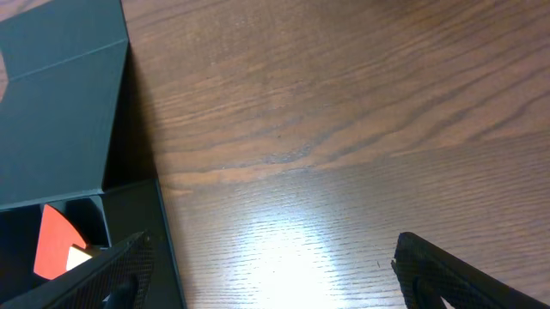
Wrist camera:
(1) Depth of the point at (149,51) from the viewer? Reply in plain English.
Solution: Close to 31.8 cm.
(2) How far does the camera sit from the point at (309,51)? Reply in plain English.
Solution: About 27.3 cm.
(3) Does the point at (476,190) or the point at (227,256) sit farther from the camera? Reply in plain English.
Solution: The point at (227,256) lies farther out.
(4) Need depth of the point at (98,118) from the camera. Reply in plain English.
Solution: 29.2 cm.
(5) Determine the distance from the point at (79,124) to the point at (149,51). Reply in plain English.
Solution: It comes to 11.1 cm.
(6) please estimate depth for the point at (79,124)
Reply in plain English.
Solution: Depth: 30.0 cm.
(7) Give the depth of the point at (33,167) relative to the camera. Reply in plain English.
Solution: The point at (33,167) sits about 30.0 cm away.
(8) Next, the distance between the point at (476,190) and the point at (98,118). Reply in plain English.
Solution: Close to 37.7 cm.
